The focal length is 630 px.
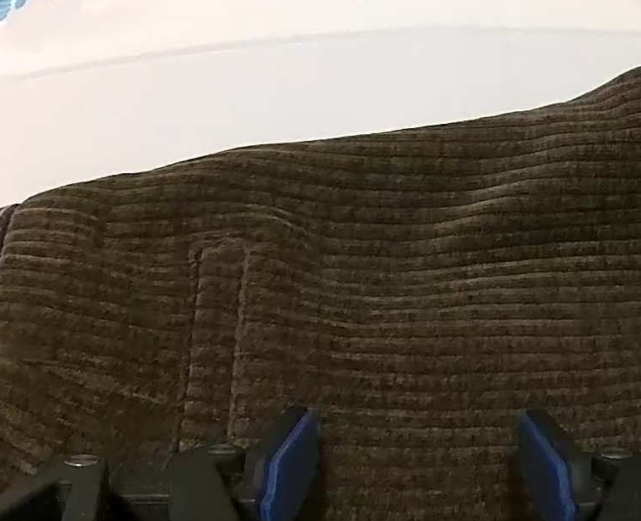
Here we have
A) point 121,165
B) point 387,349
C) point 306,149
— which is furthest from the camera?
point 121,165

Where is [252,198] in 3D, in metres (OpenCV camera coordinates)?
(-0.026, -0.023, 0.236)

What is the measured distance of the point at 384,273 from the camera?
0.218m

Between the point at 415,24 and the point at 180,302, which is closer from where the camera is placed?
the point at 180,302

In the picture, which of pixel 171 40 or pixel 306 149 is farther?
pixel 171 40

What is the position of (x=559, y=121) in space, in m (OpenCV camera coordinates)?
(0.090, -0.054, 0.227)

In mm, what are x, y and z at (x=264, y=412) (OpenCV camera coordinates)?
(-18, 47, 195)

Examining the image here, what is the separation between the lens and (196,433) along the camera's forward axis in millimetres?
192

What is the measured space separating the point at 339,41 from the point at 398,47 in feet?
0.101

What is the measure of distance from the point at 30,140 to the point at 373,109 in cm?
17.6

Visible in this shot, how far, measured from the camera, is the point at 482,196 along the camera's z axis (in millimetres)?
225

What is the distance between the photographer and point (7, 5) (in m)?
0.363

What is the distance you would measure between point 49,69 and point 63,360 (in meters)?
0.203

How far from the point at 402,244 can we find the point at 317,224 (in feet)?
0.104

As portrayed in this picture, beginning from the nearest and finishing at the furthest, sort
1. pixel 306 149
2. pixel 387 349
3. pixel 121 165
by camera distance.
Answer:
pixel 387 349
pixel 306 149
pixel 121 165

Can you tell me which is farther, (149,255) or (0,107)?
(0,107)

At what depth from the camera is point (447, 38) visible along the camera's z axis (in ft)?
1.016

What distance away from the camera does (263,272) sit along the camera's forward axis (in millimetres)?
220

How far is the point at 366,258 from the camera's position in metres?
0.222

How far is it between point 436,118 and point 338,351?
5.19 inches

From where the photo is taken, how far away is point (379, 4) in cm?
32.6

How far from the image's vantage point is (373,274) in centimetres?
21.9

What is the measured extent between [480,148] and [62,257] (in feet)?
0.519
